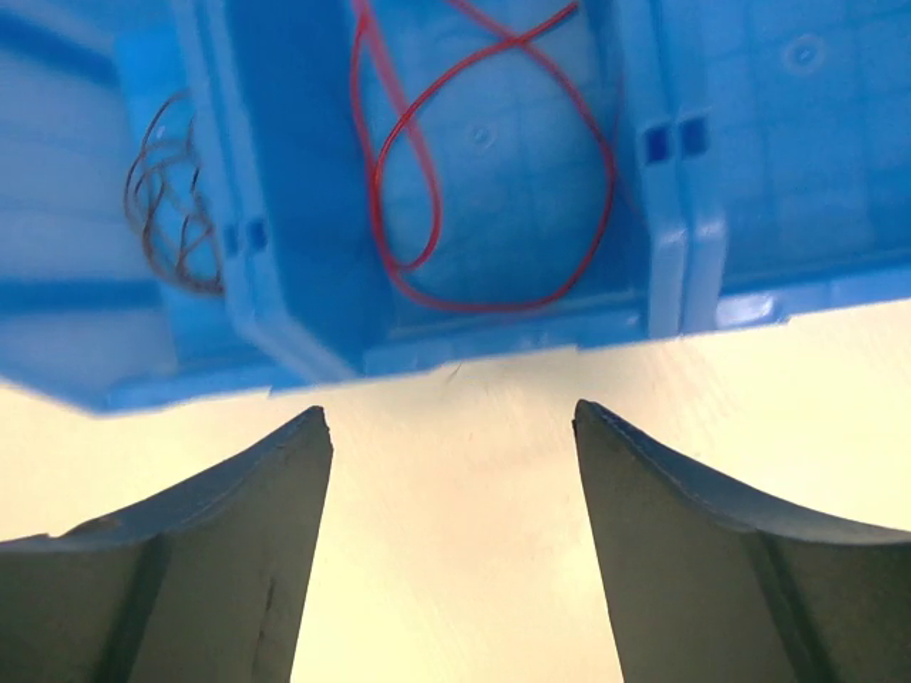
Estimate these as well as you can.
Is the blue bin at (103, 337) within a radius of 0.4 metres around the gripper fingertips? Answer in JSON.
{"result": true}
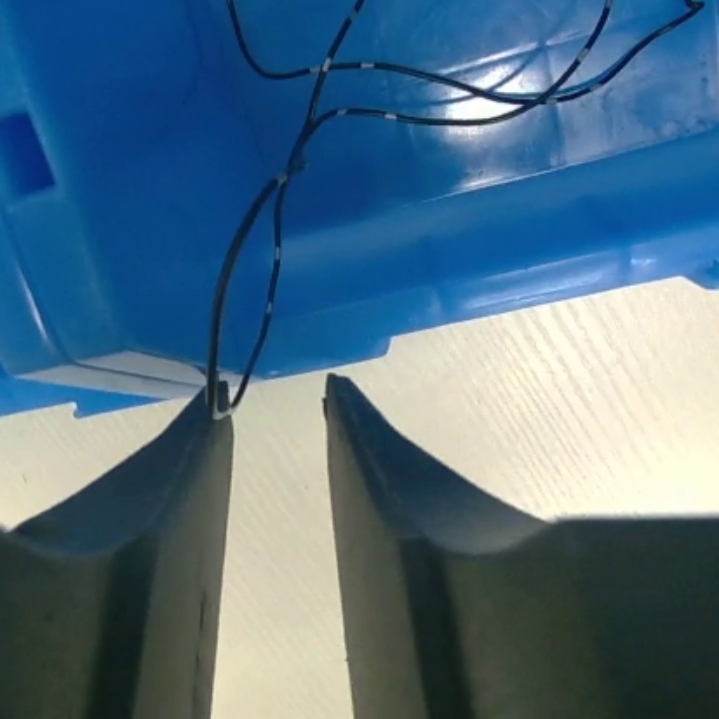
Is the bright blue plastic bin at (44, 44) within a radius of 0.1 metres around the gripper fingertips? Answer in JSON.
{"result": true}
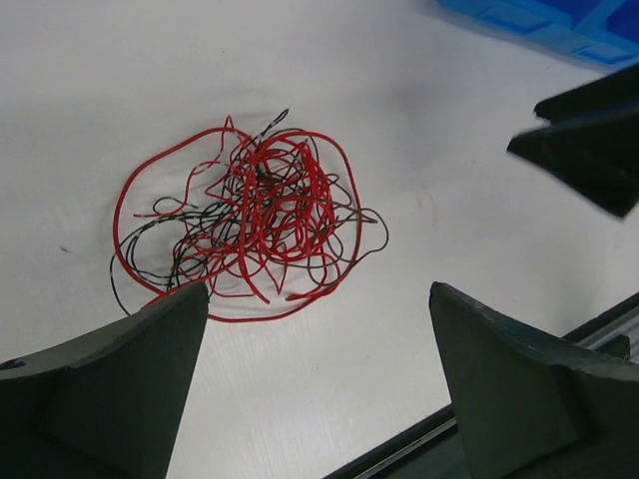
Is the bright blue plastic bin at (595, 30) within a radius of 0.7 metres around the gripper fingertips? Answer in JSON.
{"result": true}
